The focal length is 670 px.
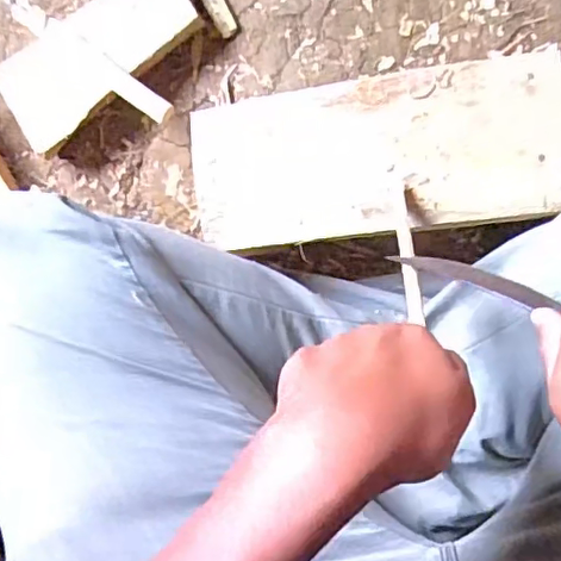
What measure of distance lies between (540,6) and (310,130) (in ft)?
0.881

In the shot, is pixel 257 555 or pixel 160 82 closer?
pixel 257 555

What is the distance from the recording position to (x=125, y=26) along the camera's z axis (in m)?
0.610

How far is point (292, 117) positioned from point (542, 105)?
18.1cm

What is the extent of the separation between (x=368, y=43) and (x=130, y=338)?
0.374 meters

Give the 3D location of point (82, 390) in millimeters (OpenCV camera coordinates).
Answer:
(-120, 67, 402)

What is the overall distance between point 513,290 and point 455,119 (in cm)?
15.8

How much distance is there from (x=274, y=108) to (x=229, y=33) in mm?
160

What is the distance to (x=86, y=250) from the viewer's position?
0.435m

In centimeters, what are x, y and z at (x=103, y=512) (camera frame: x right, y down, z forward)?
(-10.4, 13.6, 38.6)

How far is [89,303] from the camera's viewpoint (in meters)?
0.420

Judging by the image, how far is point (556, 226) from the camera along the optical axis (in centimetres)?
45.8

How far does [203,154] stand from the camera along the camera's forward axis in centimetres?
52.4

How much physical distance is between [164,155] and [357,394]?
16.88 inches

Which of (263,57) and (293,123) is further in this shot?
(263,57)

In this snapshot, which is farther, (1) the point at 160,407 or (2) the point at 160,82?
(2) the point at 160,82

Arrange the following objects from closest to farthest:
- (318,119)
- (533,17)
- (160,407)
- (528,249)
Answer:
(160,407) → (528,249) → (318,119) → (533,17)

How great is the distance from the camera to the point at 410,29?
622 mm

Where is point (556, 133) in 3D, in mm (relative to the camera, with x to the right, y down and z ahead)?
(196, -104, 476)

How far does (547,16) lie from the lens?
2.002 ft

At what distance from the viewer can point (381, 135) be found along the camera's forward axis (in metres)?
0.497

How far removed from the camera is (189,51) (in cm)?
63.4

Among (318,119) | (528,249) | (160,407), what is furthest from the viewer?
(318,119)
